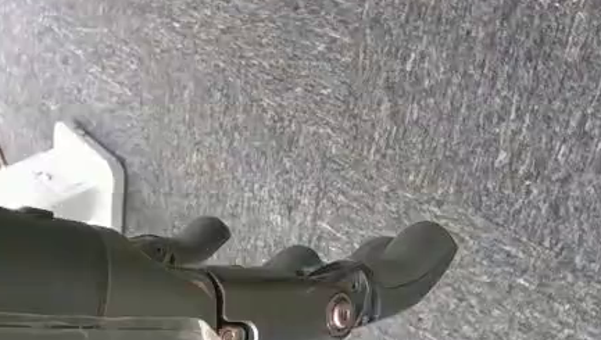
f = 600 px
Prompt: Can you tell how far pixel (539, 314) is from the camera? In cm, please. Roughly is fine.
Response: 64

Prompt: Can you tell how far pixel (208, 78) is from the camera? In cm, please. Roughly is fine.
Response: 95

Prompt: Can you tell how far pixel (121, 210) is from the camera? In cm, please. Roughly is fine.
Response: 124

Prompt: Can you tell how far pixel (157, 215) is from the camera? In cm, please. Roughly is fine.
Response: 115

